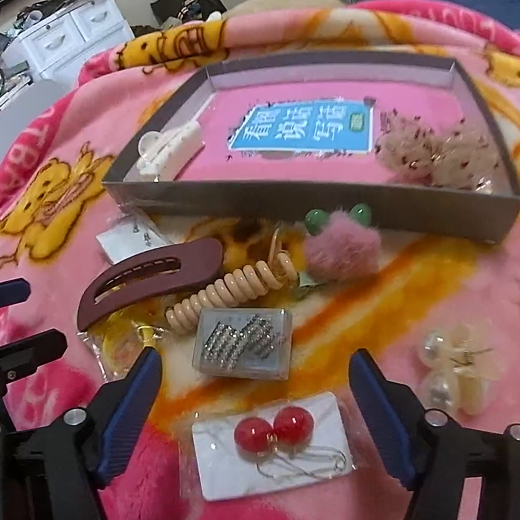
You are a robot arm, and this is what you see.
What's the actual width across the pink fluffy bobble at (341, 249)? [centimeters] That'd be about 4 centimeters.
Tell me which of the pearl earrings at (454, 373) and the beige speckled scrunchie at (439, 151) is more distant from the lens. The beige speckled scrunchie, it's more distant.
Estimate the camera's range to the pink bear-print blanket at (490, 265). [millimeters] Looks like 152 millimeters.
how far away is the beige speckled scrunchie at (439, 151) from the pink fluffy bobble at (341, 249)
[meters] Somewhere around 0.10 meters.
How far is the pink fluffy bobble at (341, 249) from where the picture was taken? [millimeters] That's 152 millimeters.
